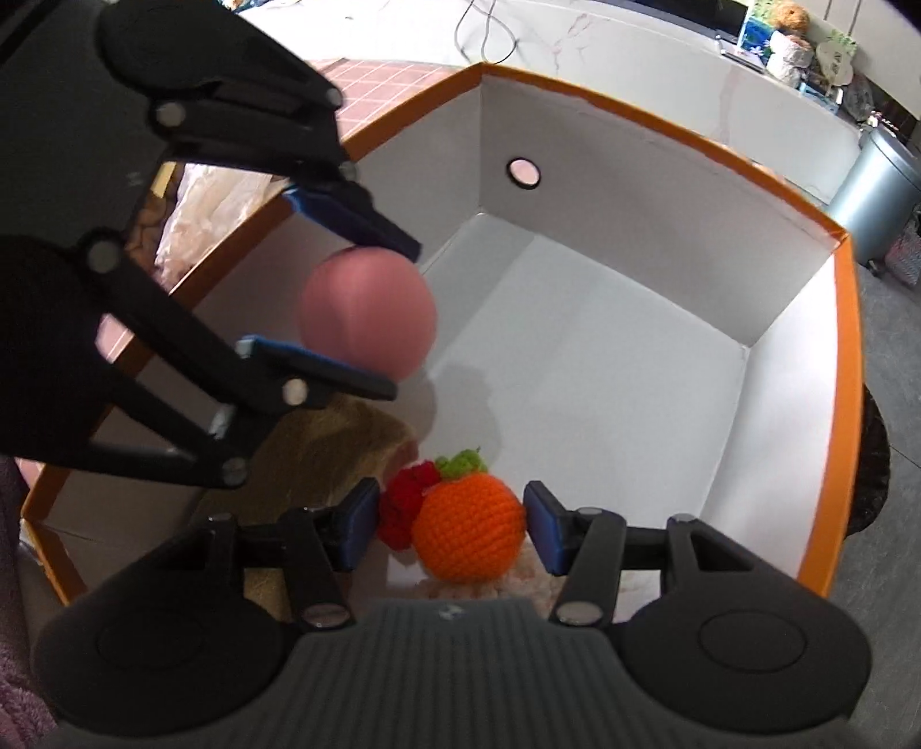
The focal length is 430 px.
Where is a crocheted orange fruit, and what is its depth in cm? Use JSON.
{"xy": [468, 529], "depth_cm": 10.6}
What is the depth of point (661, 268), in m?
0.230
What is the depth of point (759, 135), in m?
0.907
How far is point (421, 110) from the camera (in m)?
0.172
